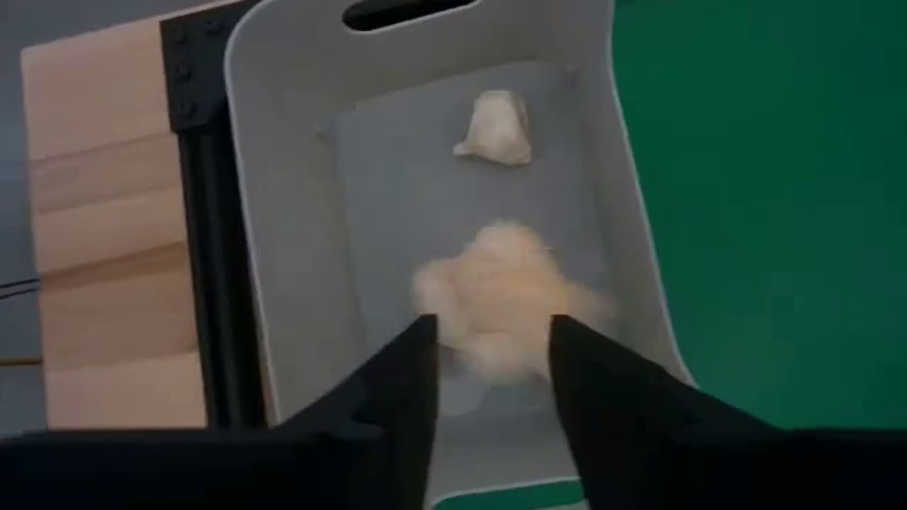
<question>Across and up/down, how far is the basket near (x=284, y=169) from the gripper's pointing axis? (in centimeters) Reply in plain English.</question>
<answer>The sideways and vertical offset from the gripper's axis to the basket near (x=284, y=169) is 8.4 cm left and 2.5 cm up.</answer>
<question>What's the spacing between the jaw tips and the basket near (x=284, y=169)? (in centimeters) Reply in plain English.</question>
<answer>The gap between the jaw tips and the basket near (x=284, y=169) is about 13.4 cm.</answer>
